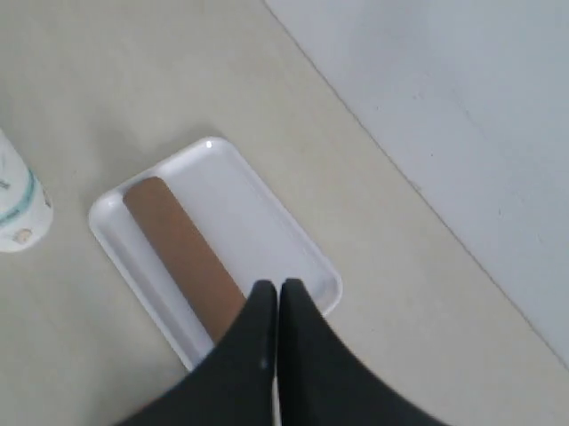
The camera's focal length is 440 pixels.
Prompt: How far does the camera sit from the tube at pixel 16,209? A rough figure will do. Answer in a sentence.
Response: The estimated depth of the tube at pixel 16,209 from the camera is 43 centimetres.

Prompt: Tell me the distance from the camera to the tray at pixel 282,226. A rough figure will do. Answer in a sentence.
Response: The tray at pixel 282,226 sits 54 centimetres from the camera.

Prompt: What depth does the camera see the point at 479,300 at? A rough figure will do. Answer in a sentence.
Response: Relative to the camera, the point at 479,300 sits at a depth of 54 centimetres.

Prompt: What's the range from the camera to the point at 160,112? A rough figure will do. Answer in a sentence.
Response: From the viewpoint of this photo, the point at 160,112 is 58 centimetres away.

